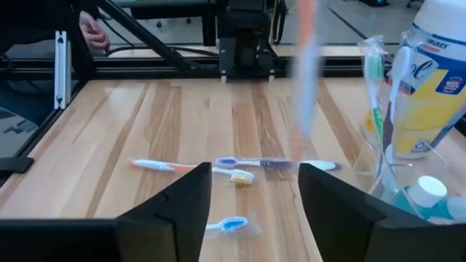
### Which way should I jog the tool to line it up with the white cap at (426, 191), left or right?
For the white cap at (426, 191), it's right.

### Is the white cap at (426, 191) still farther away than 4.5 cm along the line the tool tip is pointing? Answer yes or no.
Yes

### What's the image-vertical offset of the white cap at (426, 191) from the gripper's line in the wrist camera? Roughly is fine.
Around 7 cm down, I think.

